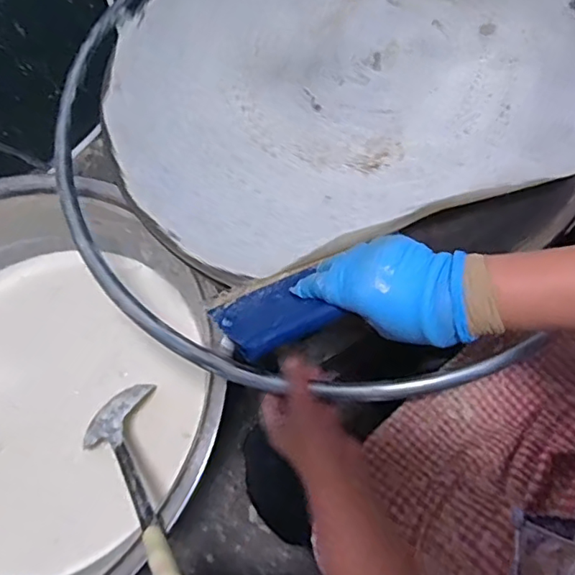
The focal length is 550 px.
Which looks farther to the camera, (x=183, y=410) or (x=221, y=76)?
(x=183, y=410)

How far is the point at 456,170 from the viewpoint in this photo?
1.803ft

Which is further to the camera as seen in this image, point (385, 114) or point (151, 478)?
point (151, 478)

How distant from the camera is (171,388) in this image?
2.750ft

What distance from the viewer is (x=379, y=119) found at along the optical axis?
0.58 metres

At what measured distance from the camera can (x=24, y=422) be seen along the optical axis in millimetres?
825

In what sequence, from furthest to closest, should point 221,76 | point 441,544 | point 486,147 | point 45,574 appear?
point 45,574
point 221,76
point 486,147
point 441,544

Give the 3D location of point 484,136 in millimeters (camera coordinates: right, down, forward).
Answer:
(215, -165, 559)

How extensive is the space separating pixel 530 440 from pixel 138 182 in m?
0.49

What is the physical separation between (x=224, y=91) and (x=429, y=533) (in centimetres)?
49.2

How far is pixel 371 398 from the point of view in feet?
1.74

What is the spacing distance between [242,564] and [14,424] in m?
0.43

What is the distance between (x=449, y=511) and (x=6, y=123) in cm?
104.5

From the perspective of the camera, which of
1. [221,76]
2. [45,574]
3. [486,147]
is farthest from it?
[45,574]

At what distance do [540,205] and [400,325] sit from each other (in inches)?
9.45

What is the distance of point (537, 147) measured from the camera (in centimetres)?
54.0

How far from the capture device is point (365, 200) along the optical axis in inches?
21.74

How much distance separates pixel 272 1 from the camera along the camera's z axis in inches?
25.67

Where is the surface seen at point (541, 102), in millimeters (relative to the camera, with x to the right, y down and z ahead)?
(282, -205, 557)

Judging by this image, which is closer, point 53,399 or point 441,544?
point 441,544

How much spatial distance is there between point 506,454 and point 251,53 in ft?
1.74

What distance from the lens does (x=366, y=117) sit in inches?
22.97

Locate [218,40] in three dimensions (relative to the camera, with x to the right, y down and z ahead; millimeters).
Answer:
(-84, -303, 645)
